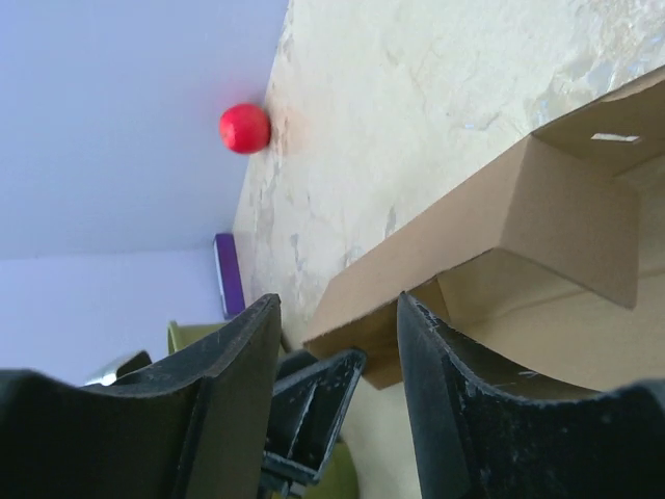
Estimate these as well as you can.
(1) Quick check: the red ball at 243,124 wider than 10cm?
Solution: Nope.
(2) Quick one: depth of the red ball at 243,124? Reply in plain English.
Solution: Roughly 61.1cm from the viewpoint.
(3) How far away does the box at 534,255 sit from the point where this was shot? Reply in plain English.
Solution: It's roughly 12.3cm from the lens.
